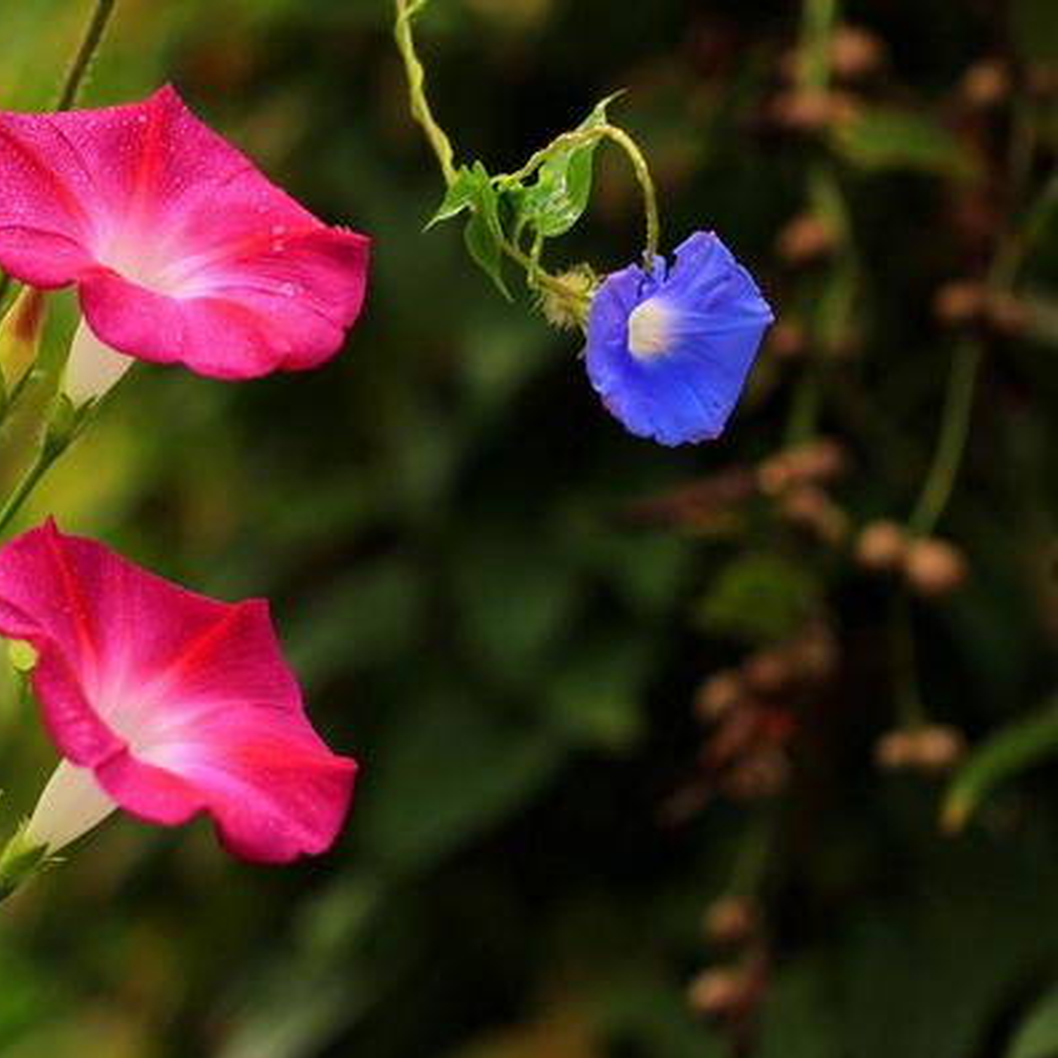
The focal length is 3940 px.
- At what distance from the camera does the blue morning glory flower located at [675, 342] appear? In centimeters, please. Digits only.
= 56.7
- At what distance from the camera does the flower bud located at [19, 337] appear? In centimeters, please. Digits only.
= 63.6
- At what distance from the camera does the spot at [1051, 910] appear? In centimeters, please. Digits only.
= 92.8
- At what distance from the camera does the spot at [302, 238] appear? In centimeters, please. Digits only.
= 60.6
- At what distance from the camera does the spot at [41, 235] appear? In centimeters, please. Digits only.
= 59.5
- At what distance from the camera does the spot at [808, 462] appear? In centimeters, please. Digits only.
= 87.1
